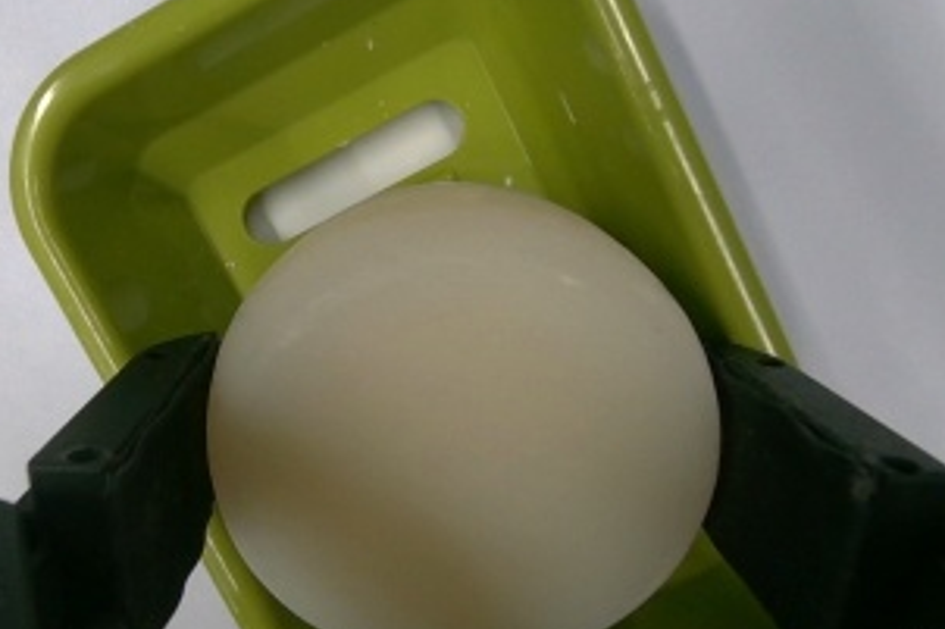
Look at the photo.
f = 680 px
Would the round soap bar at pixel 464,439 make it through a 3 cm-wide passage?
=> no
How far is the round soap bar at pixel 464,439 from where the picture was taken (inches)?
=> around 3.0 in
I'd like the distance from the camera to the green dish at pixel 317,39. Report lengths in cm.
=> around 10.8 cm
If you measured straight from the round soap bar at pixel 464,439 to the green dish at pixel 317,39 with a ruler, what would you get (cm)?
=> around 6.9 cm
